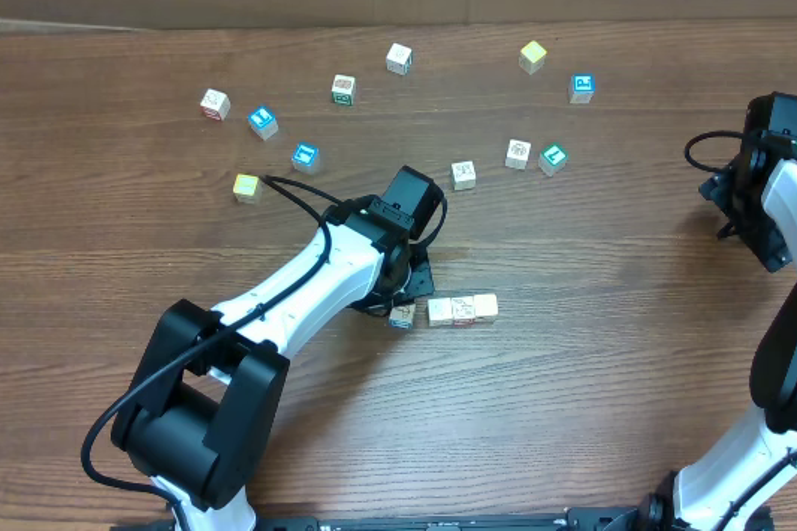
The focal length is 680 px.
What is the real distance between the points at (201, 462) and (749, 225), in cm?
66.2
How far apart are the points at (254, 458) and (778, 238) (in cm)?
65.3
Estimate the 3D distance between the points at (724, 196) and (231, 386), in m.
0.659
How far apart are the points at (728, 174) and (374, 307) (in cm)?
47.9
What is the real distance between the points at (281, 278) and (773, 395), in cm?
38.0
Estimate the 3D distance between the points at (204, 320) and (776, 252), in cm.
68.6
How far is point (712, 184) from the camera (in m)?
0.875
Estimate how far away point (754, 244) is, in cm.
81.7
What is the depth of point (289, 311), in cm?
50.7
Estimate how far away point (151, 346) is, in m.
0.463
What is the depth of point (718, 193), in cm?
84.5
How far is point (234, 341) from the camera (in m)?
0.475
